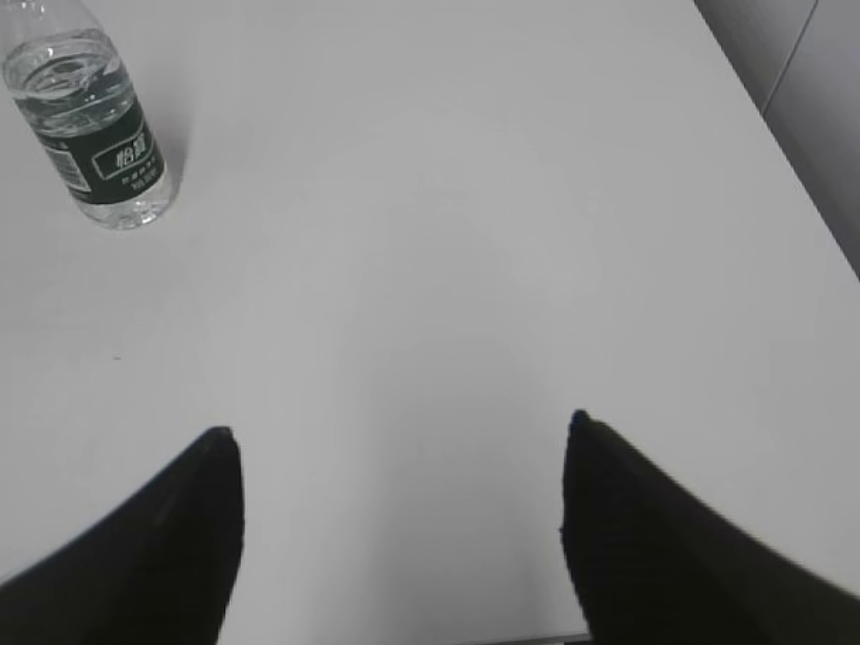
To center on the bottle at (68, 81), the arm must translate left.
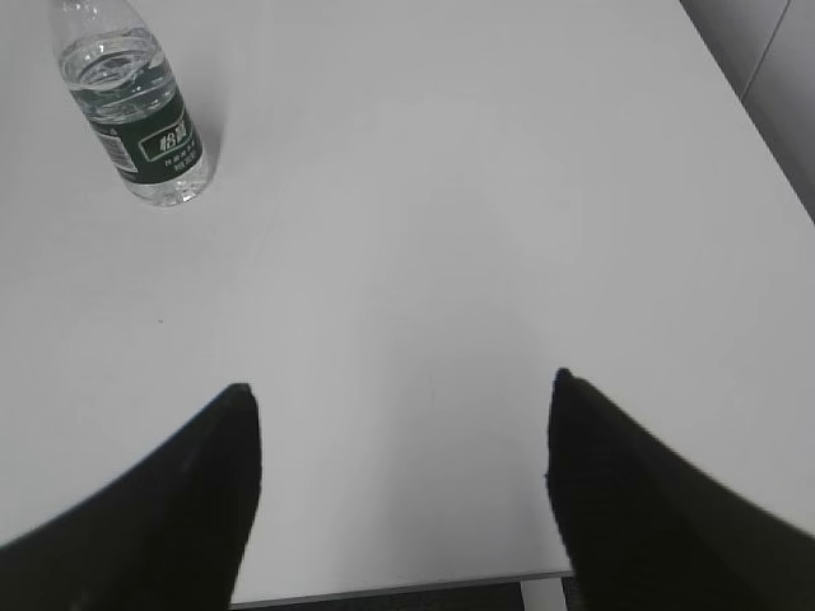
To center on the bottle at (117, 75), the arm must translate left.
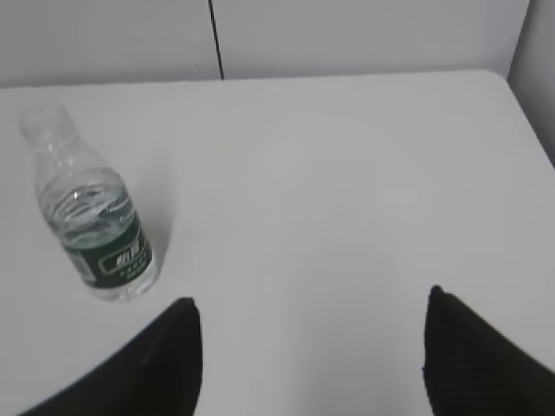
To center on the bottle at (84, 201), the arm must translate left.
